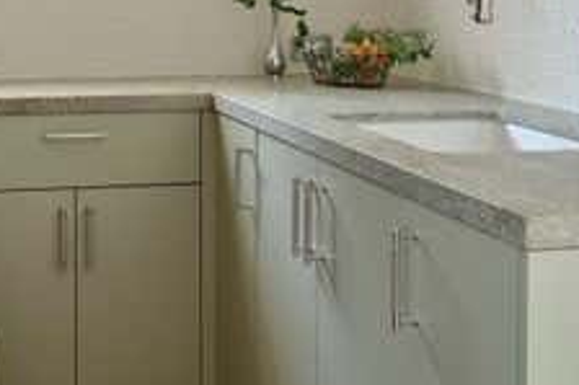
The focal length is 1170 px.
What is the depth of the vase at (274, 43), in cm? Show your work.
Opposite edges: (278, 12), (273, 77)
Actual size ≈ 17.3 cm
Size in the image = √((278 − 273)² + (77 − 12)²) = 65 px
Depth = focal length × actual size ÷ size in the image = 1170 × 17.3 ÷ 65 = 311.4 cm
